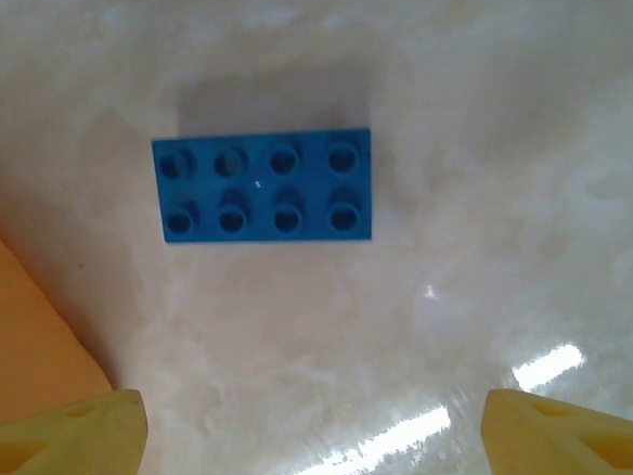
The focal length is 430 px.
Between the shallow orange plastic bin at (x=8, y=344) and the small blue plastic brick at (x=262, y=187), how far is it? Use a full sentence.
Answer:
From the small blue plastic brick at (x=262, y=187) to the shallow orange plastic bin at (x=8, y=344) it is 93 mm.
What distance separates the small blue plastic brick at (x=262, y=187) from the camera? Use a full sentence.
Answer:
From where the picture was taken, the small blue plastic brick at (x=262, y=187) is about 122 mm away.
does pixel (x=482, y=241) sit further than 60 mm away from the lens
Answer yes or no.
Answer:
Yes.
